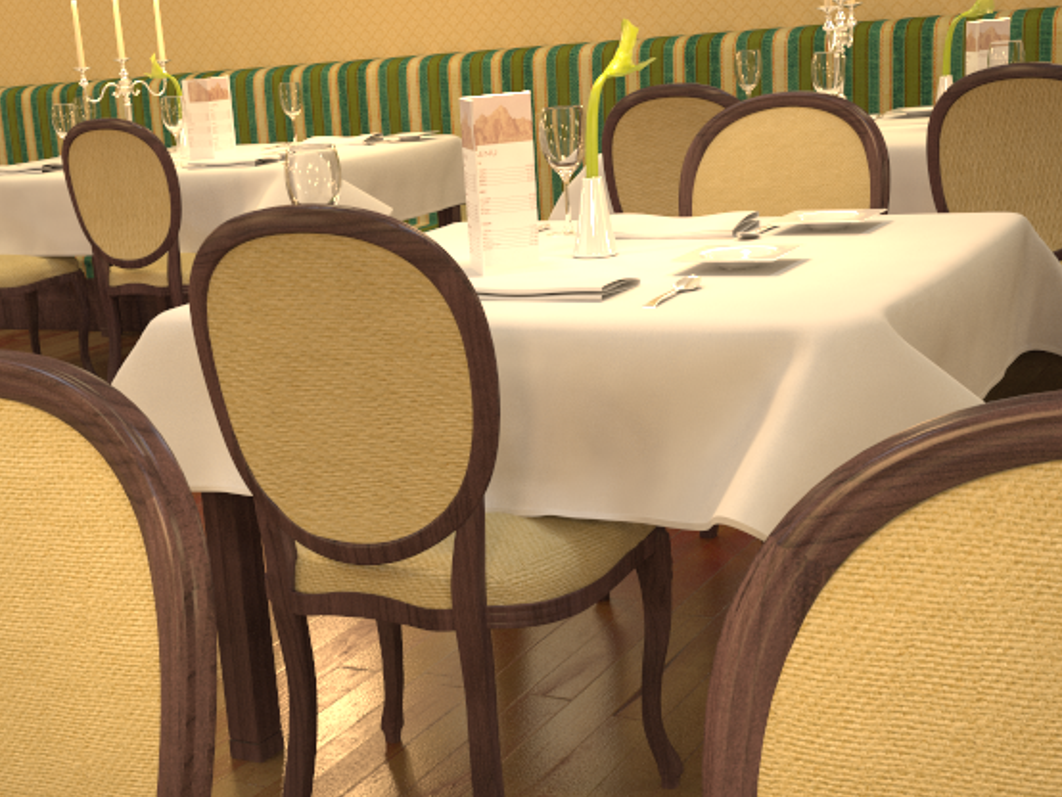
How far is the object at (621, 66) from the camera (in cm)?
279.4
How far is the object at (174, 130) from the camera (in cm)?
574.3
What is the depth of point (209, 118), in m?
5.918
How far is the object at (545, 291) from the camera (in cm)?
249.9
